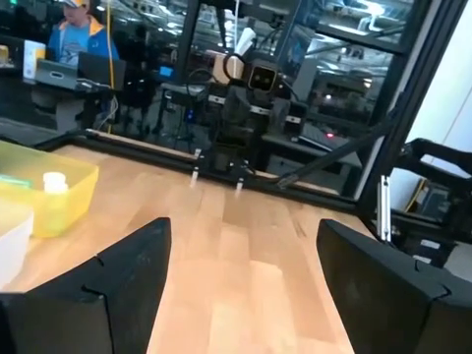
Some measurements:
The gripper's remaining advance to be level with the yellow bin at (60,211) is 10 inches.
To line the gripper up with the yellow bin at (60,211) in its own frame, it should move 8 inches left and 5 inches down.
